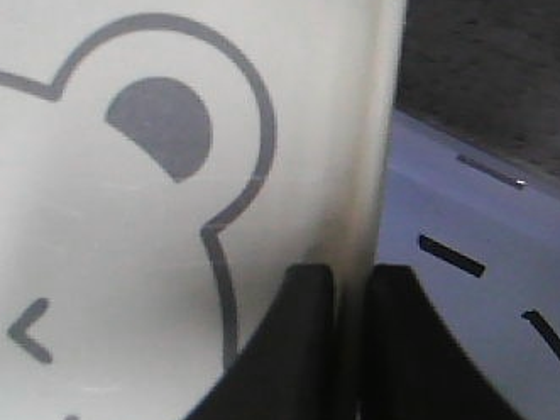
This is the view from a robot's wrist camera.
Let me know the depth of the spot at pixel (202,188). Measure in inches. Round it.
5 inches.
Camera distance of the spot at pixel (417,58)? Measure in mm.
271 millimeters.
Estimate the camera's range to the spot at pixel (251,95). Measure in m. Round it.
0.14 meters.
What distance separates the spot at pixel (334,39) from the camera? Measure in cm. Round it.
13 centimeters.
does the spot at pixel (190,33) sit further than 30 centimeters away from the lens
No.
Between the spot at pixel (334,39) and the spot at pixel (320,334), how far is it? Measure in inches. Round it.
2 inches.
